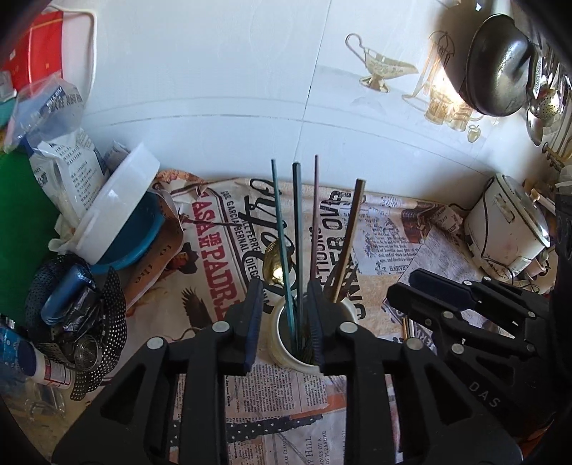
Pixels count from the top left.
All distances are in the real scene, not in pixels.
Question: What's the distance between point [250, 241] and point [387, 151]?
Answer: 29.9 centimeters

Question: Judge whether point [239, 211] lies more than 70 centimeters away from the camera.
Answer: no

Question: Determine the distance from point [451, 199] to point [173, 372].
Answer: 65.7 centimeters

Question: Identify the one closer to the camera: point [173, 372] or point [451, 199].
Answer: point [173, 372]

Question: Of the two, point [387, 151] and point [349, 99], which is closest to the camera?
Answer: point [349, 99]

